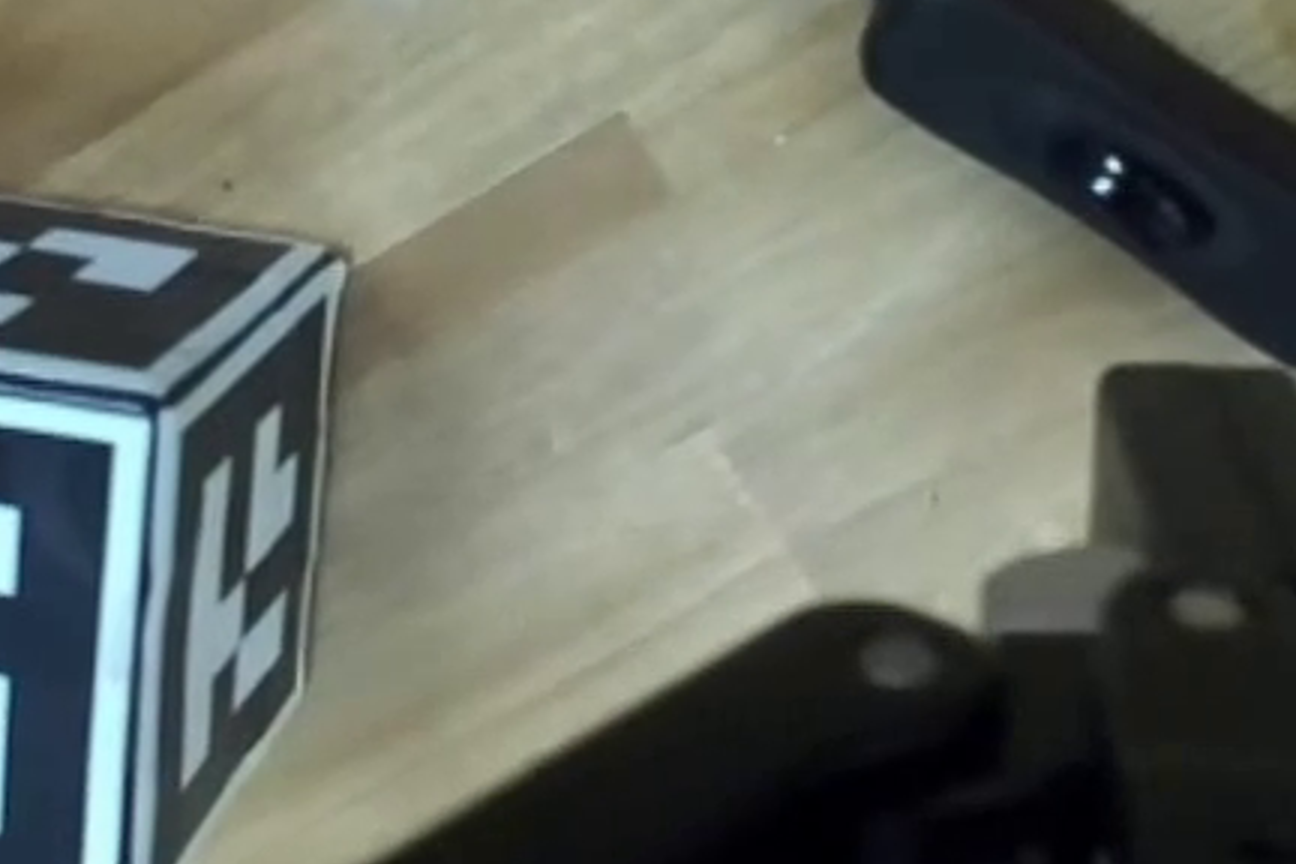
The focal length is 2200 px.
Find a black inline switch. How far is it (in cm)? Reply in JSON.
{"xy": [1015, 64], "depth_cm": 20.9}
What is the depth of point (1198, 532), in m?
0.139
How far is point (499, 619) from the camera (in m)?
0.243
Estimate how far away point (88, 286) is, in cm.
20.5
